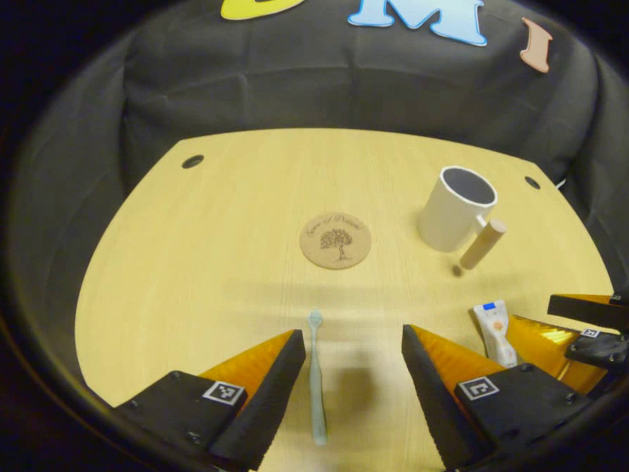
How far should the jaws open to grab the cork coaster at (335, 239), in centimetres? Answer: I'd put it at 10.3 centimetres.
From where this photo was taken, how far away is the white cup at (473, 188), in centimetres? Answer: Looks like 29.3 centimetres.
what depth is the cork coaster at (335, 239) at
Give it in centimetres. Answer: Depth: 32.2 centimetres.
